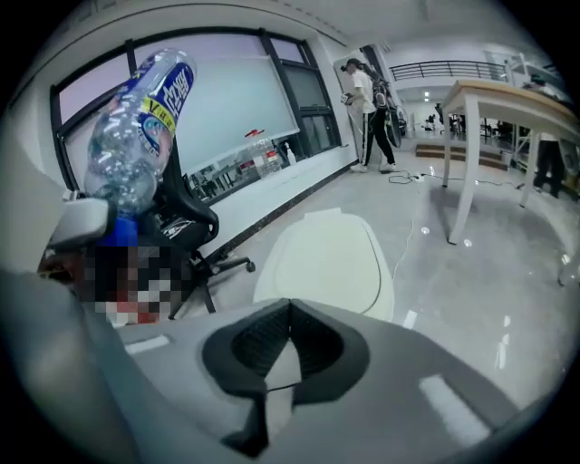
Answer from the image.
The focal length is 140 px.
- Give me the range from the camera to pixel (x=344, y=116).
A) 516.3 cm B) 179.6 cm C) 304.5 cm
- B
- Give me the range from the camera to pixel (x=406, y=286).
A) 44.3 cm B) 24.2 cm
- A
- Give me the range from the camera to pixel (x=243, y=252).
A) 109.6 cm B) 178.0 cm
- A
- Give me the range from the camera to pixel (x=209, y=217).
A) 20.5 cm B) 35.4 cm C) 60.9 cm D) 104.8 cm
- C
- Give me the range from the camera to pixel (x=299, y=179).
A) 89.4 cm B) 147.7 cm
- B
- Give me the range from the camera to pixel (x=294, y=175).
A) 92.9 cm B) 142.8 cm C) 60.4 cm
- B
